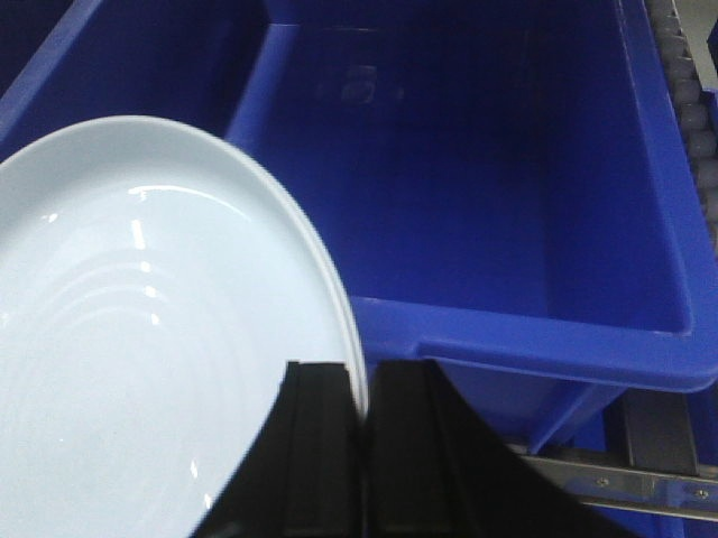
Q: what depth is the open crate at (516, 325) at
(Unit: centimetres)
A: 21.3
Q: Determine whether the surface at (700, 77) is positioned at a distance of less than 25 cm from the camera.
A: no
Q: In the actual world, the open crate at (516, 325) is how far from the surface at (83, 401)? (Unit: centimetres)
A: 15.0
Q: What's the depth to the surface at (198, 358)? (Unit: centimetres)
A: 15.0
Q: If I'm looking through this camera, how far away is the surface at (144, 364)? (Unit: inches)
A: 6.1
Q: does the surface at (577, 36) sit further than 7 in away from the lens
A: yes
